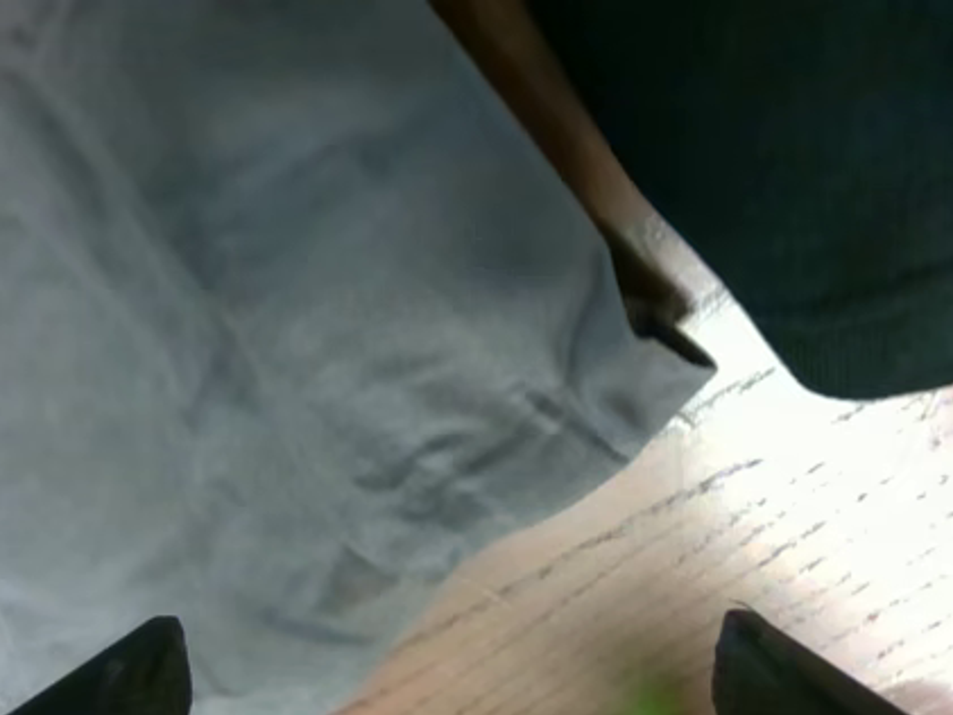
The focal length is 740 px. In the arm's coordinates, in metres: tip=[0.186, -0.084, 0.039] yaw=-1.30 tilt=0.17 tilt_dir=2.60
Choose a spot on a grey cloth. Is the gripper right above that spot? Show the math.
Grey cloth: at (184, 349)
Spot straight below the gripper: (482, 437)
Gap right in the picture ≈ -0.058 m
Gap up in the picture ≈ 0.015 m
Picture right, in the arm's axes = (cos(yaw), sin(yaw)) = (cos(-1.30), sin(-1.30)) = (0.267, -0.964)
Picture up, in the arm's axes = (-sin(yaw), cos(yaw)) = (0.964, 0.267)
Move = gap right × picture right + gap up × picture up = -0.058 × (0.267, -0.964) + 0.015 × (0.964, 0.267) = (-0.001, 0.060) m
New position = tip + move = (0.186, -0.084) + (-0.001, 0.060) = (0.185, -0.024) m
Distance to move = √((-0.001)² + 0.060²) = 0.060 m
Lined up (within 0.02 m)? 0.060 ≥ 0.02, so no
